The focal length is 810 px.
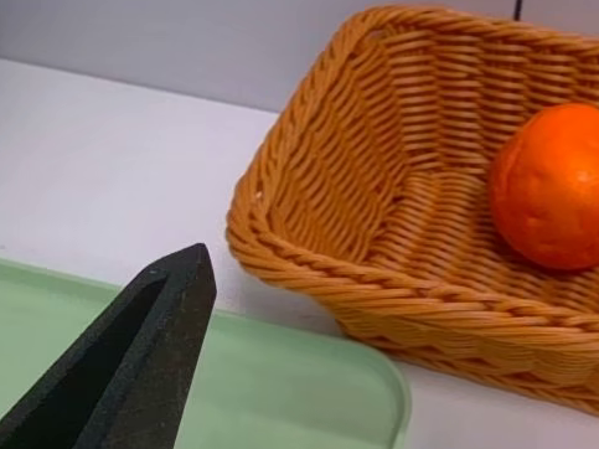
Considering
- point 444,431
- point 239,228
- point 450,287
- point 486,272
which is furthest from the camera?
point 486,272

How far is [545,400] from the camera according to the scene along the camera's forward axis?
0.339 meters

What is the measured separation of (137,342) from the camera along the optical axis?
0.100 meters

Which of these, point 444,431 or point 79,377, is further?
point 444,431

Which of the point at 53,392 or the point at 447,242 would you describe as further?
the point at 447,242

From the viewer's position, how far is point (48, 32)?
535mm

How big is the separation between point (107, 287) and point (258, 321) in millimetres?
73

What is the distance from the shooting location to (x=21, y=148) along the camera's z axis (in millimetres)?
495

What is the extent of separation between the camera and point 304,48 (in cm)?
46.9

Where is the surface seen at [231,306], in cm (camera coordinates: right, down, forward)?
(-3.1, 4.0, 39.5)

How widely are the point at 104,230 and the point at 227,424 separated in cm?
14.3

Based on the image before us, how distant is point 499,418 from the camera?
1.104 ft

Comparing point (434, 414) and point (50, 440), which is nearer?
point (50, 440)

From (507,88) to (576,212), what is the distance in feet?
0.334

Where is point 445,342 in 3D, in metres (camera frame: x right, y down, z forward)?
(0.060, 0.048, 0.323)

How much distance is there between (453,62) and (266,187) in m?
0.150

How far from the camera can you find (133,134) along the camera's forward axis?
49.8cm

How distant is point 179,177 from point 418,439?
21.1 centimetres

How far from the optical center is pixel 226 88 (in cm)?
51.1

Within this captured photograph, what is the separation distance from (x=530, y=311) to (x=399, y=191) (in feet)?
0.568

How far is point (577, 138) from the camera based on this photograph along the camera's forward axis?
34.1cm

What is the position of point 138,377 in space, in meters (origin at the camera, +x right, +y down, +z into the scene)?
(-0.018, 0.017, 0.094)

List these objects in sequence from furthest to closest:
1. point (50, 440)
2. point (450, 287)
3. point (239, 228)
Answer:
point (239, 228) > point (450, 287) > point (50, 440)
